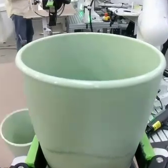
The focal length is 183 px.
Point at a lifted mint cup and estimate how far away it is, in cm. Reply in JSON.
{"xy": [90, 104], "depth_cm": 6.7}
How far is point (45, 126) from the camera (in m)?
0.080
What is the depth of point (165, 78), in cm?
100.2
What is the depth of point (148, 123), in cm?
64.7
